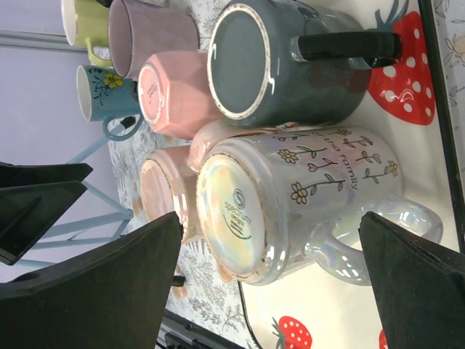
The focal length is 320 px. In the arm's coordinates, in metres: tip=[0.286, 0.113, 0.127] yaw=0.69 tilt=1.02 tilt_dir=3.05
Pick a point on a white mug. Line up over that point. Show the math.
White mug: at (287, 182)
Where the gripper would land: (274, 215)
Error right in the image ≈ -0.001 m
Error up in the image ≈ 0.014 m
Image right, in the arm's axes = (cos(yaw), sin(yaw)) = (cos(0.69), sin(0.69)) = (0.771, 0.637)
Image up, in the arm's axes = (-sin(yaw), cos(yaw)) = (-0.637, 0.771)
Move = error right · image right + error up · image up = -0.001 · (0.771, 0.637) + 0.014 · (-0.637, 0.771) = (-0.010, 0.010) m
New position = tip + move = (0.286, 0.113) + (-0.010, 0.010) = (0.276, 0.123) m
Distance to move = √((-0.010)² + 0.010²) = 0.014 m
Already lined up (within 0.02 m)? 0.014 < 0.02, so yes
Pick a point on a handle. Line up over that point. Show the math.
Handle: at (374, 46)
Where the gripper would land: (274, 215)
Error right in the image ≈ 0.003 m
Error up in the image ≈ 0.083 m
Image right, in the arm's axes = (cos(yaw), sin(yaw)) = (cos(0.69), sin(0.69)) = (0.771, 0.637)
Image up, in the arm's axes = (-sin(yaw), cos(yaw)) = (-0.637, 0.771)
Move = error right · image right + error up · image up = 0.003 · (0.771, 0.637) + 0.083 · (-0.637, 0.771) = (-0.051, 0.066) m
New position = tip + move = (0.286, 0.113) + (-0.051, 0.066) = (0.235, 0.179) m
Distance to move = √((-0.051)² + 0.066²) = 0.083 m
Already lined up (within 0.02 m)? 0.083 ≥ 0.02, so no
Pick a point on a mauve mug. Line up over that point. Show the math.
Mauve mug: at (150, 28)
Where the gripper would land: (274, 215)
Error right in the image ≈ -0.270 m
Error up in the image ≈ 0.138 m
Image right, in the arm's axes = (cos(yaw), sin(yaw)) = (cos(0.69), sin(0.69)) = (0.771, 0.637)
Image up, in the arm's axes = (-sin(yaw), cos(yaw)) = (-0.637, 0.771)
Move = error right · image right + error up · image up = -0.270 · (0.771, 0.637) + 0.138 · (-0.637, 0.771) = (-0.296, -0.066) m
New position = tip + move = (0.286, 0.113) + (-0.296, -0.066) = (-0.010, 0.047) m
Distance to move = √((-0.296)² + (-0.066)²) = 0.303 m
Already lined up (within 0.02 m)? 0.303 ≥ 0.02, so no
